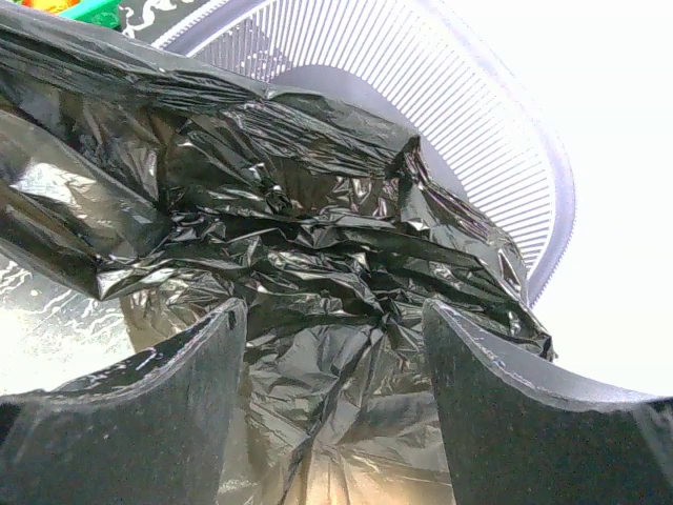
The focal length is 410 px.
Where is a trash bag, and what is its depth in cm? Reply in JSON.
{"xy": [141, 189], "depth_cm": 18.1}
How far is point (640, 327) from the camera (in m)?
0.456
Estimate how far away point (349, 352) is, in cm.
17.8
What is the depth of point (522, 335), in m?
0.190
